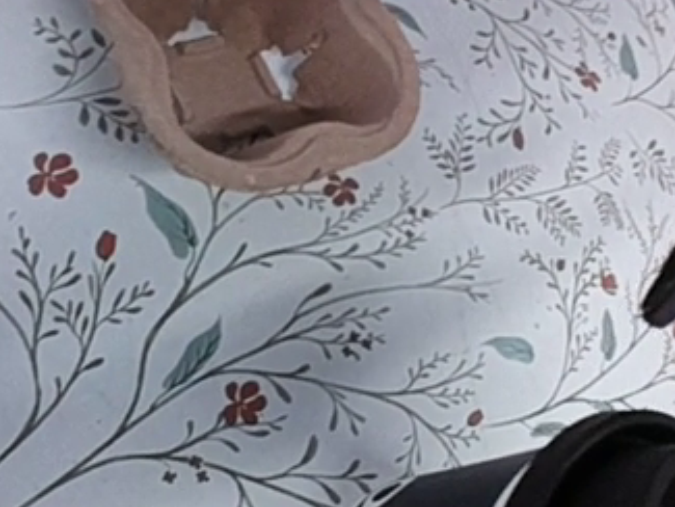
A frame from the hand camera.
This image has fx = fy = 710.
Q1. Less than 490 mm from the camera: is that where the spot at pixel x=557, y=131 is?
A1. yes

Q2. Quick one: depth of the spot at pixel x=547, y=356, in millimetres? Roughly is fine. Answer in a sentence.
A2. It's about 286 mm away.

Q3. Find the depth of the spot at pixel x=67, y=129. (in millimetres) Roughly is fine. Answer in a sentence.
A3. The spot at pixel x=67, y=129 sits about 220 mm away.

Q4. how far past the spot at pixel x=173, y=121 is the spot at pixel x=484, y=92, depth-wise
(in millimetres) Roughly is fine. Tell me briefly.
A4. by 125 mm

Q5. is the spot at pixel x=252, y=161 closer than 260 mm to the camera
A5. yes

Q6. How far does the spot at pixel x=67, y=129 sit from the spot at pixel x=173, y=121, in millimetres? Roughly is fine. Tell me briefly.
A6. About 53 mm.

